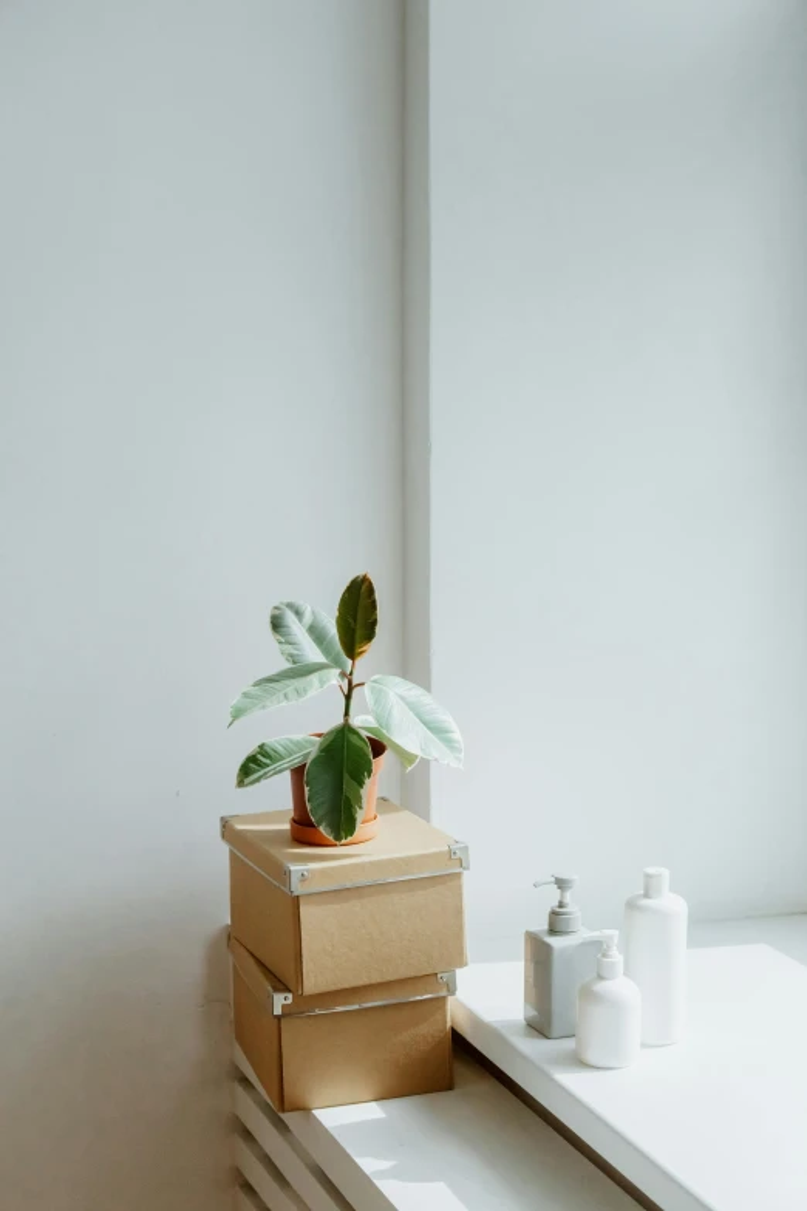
* **viewer distance to the terracotta pot:** 2.20 m
* **distance from the terracotta pot at pixel [303, 815] to the small white bottle at pixel [657, 956]:** 0.41 m
* **measured depth of the box lid at pixel [345, 862]:** 2.12 m
* **the small white bottle at pixel [657, 956] z distance from camera:** 2.11 m
* **depth of the soap dispenser at pixel [557, 964]:** 2.12 m
* **deeper of the point at [351, 221] and the cardboard box at pixel [348, 902]:** The point at [351, 221]
